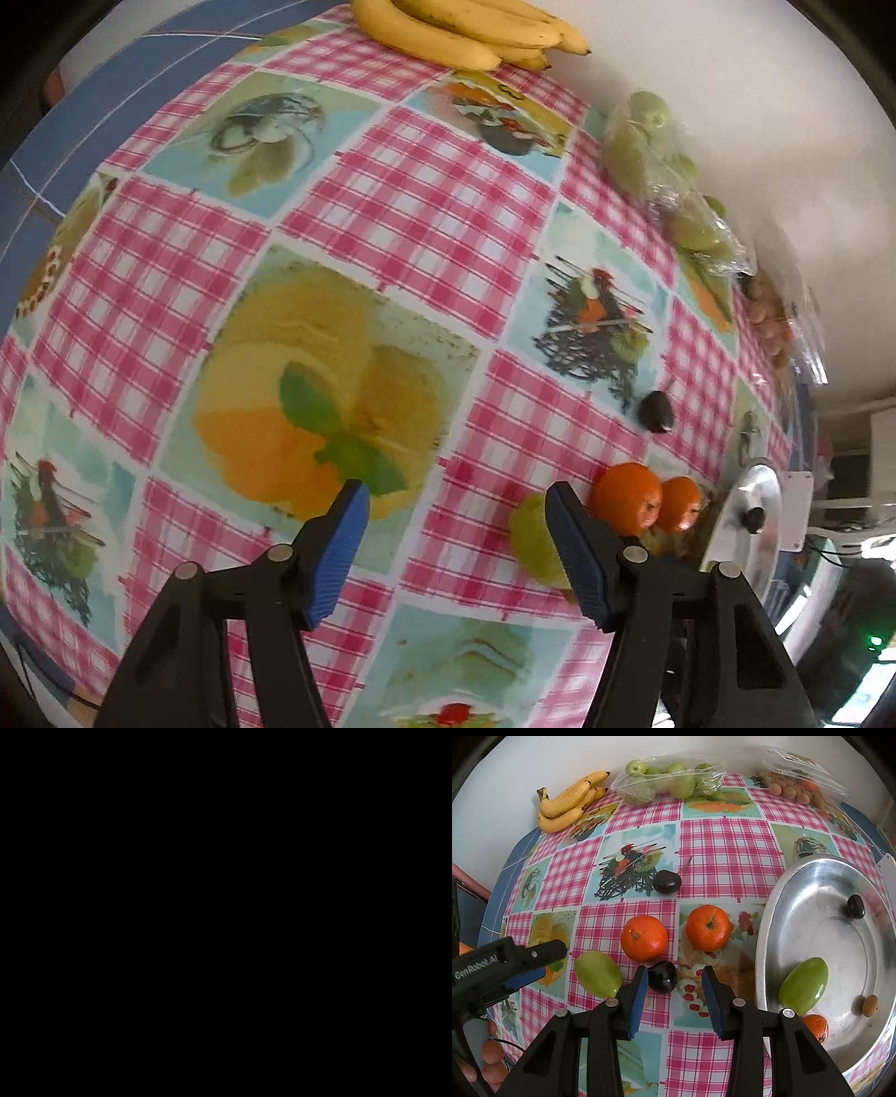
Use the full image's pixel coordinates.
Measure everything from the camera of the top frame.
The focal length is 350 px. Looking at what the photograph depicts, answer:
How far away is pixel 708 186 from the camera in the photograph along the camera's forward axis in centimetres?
25.3

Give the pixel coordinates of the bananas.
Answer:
(463,27)

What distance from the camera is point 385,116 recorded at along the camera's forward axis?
0.16 metres

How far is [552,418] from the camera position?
0.580 feet

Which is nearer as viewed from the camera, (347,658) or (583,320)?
(347,658)

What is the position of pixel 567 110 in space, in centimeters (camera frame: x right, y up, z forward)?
(10.9, 27.6, 23.6)

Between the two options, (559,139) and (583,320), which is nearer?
(583,320)

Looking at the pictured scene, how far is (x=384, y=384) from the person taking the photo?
0.488ft

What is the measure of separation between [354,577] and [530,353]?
139 mm

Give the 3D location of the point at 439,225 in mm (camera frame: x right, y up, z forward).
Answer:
(-8, 89, 167)

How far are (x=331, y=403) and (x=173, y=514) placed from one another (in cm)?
9.2

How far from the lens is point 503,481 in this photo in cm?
16.3

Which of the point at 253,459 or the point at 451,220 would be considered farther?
the point at 451,220

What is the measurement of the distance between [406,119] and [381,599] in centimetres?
27.2

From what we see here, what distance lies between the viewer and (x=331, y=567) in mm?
69

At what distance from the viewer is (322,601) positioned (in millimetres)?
60

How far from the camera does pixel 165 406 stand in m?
0.11

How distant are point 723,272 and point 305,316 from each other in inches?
13.60
